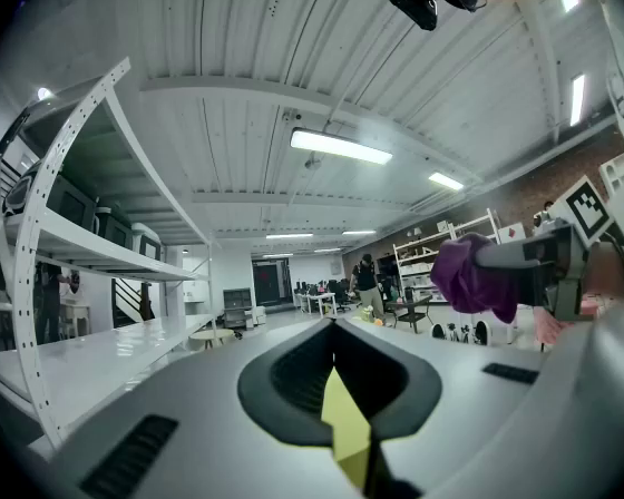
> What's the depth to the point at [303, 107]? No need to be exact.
About 4 ft.
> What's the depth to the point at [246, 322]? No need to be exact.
About 16 ft.
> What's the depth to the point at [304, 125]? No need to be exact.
About 5 ft.
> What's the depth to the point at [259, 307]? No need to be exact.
About 18 ft.
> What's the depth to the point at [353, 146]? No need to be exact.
About 5 ft.
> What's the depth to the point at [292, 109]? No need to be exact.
About 4 ft.
